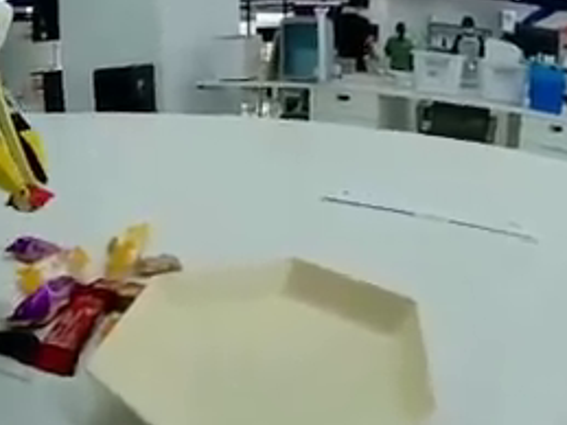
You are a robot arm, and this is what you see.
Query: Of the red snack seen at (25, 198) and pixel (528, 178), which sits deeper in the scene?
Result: pixel (528, 178)
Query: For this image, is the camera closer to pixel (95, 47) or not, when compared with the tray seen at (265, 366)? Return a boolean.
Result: false
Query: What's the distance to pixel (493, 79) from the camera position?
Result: 90.3 inches
